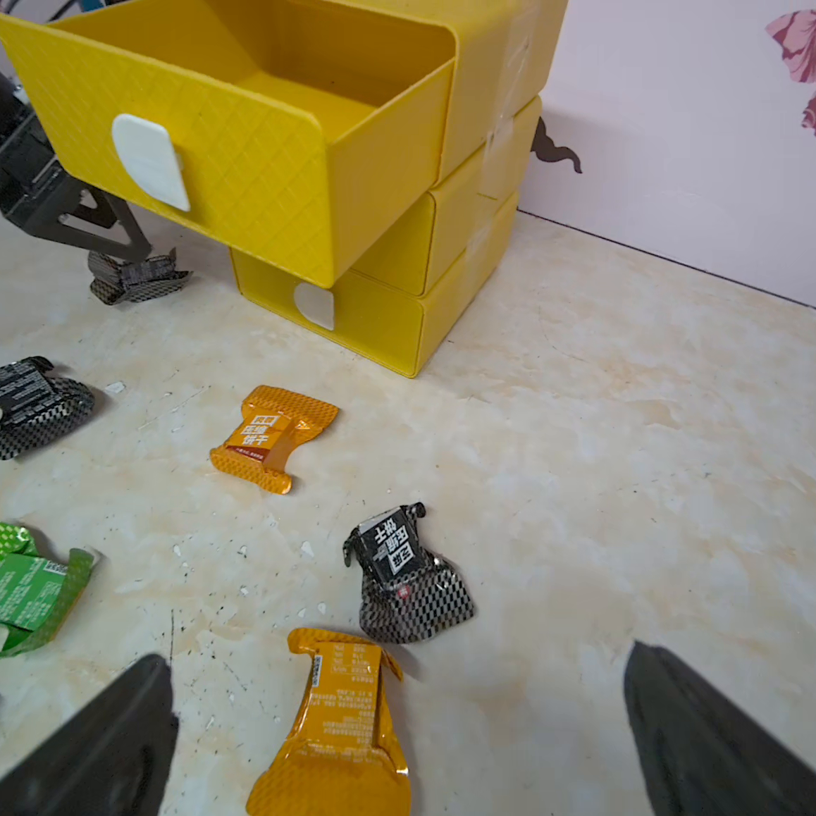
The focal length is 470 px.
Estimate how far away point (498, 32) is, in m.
0.264
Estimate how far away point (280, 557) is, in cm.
29.3
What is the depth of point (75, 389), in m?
0.345
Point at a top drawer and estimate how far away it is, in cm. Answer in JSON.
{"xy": [257, 63], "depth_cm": 34.5}
